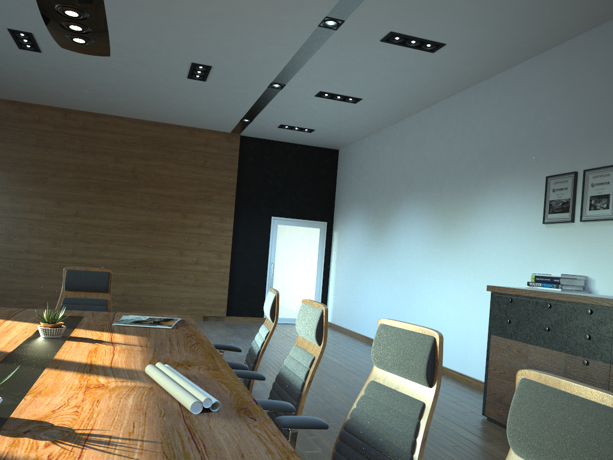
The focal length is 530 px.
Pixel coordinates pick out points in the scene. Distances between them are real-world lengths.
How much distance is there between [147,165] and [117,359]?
8020 mm

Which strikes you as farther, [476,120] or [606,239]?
[476,120]

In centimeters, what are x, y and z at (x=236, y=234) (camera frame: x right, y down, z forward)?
(-139, -40, 1058)

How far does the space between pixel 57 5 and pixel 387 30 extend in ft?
11.6

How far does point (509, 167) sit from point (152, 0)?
163 inches

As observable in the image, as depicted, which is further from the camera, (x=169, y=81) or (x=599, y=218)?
(x=169, y=81)

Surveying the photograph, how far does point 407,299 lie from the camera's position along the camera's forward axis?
7.93 m

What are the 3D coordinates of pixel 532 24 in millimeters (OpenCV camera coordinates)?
(2128, -2167, 4993)

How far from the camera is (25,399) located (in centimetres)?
178

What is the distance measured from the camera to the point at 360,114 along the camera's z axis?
8.46 m

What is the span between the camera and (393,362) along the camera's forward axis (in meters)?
2.06

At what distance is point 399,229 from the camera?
8.36 meters

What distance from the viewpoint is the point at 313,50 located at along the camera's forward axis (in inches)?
237

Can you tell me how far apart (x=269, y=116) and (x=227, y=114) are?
74cm

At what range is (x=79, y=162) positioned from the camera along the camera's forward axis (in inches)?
377

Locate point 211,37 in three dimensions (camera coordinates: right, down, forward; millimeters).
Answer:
(-1058, -2405, 5878)

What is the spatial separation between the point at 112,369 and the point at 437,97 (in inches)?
248

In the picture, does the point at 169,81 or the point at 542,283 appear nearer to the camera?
the point at 542,283

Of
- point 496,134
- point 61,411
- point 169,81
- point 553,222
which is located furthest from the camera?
point 169,81

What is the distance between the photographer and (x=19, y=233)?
930 centimetres

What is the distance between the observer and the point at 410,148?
26.9 ft

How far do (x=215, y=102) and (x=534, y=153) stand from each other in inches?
196

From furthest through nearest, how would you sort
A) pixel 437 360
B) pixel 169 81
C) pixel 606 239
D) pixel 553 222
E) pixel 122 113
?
pixel 122 113 > pixel 169 81 > pixel 553 222 > pixel 606 239 > pixel 437 360
